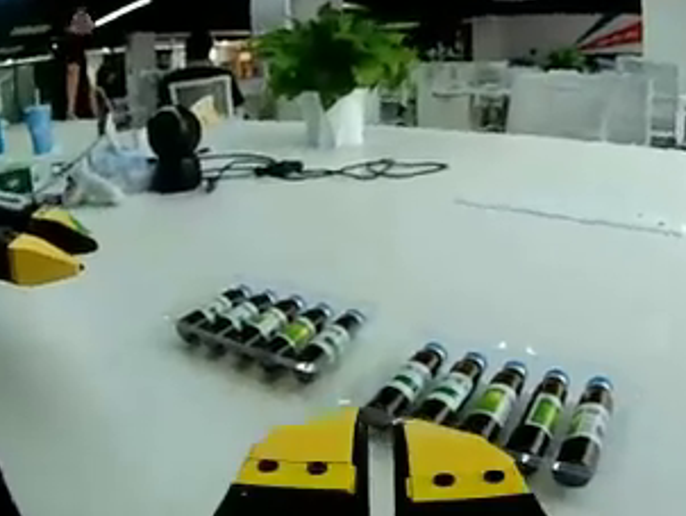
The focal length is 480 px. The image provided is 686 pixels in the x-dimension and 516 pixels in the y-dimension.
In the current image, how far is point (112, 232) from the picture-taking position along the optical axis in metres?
0.576

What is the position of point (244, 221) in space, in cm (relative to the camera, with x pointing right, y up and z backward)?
(-12.5, 4.4, -59.8)

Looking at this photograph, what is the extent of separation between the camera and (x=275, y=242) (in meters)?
0.522

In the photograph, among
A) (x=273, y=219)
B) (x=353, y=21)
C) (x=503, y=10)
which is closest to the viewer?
(x=273, y=219)

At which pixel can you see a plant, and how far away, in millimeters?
(332, 53), 944 millimeters

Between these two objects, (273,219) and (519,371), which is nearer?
(519,371)

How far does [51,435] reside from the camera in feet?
0.752

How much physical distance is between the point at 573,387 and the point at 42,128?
1625 millimetres

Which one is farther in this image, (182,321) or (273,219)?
(273,219)

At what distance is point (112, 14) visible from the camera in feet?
19.040

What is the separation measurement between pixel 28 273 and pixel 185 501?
17.1 cm

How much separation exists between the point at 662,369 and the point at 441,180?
0.533 metres

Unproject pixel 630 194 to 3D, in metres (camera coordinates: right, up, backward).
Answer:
(0.406, 0.079, -0.588)

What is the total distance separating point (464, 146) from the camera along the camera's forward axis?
40.34 inches

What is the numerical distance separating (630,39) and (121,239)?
19.396 feet

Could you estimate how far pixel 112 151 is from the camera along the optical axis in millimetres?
851

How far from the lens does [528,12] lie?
5.041 m

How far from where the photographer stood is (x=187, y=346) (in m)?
0.328

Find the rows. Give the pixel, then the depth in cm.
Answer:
(266, 323), 31.7 cm
